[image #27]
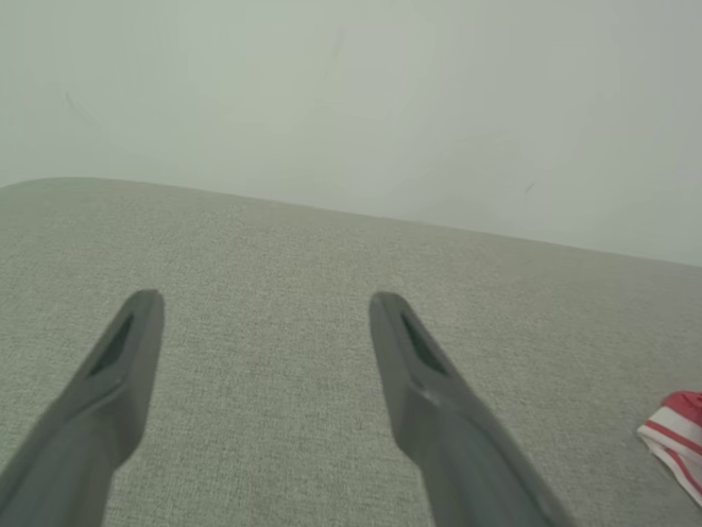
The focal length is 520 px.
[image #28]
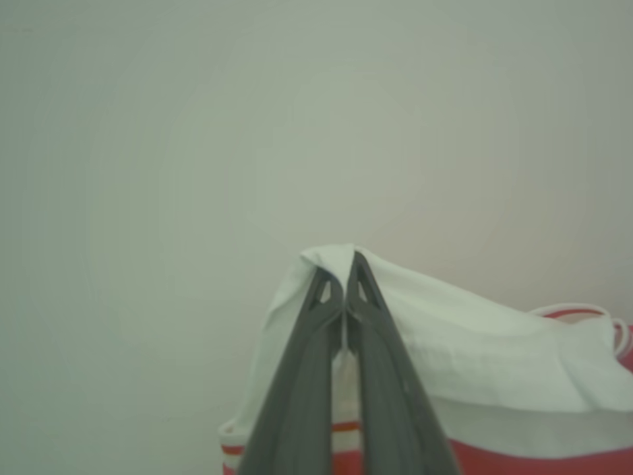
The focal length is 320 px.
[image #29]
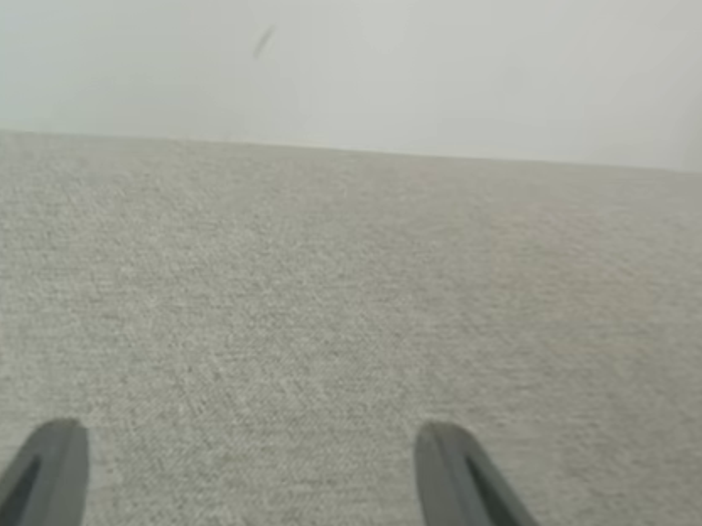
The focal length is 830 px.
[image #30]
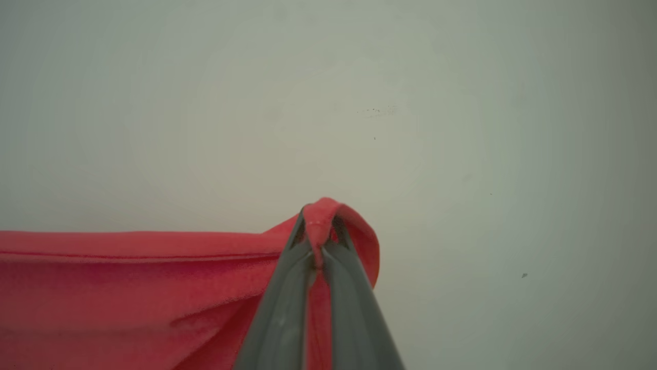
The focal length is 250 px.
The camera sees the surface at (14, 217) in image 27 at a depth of 15 inches.
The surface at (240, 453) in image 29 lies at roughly 5 inches from the camera.
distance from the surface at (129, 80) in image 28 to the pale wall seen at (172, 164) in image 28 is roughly 2 inches
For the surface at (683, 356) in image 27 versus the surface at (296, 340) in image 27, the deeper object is the surface at (683, 356) in image 27.
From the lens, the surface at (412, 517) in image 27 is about 9 inches away.
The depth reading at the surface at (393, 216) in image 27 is 27 inches.
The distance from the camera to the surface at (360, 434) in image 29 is 6 inches.
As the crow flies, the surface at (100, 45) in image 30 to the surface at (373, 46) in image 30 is 16 inches.
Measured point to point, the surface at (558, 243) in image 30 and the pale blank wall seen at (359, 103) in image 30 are 14 inches apart.
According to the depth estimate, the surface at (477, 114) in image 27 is 25 inches from the camera.
